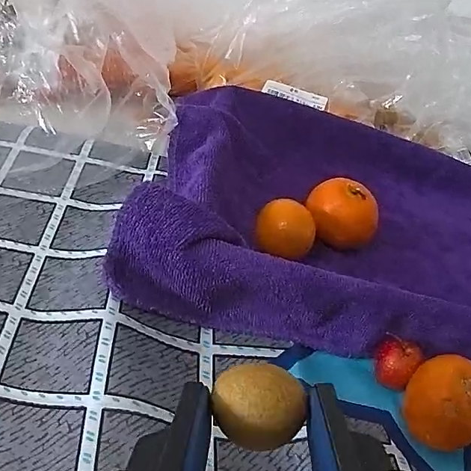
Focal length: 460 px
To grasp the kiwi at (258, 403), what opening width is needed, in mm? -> 24 mm
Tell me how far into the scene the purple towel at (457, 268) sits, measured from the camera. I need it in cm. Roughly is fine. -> 30 cm
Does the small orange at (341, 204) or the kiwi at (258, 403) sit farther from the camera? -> The small orange
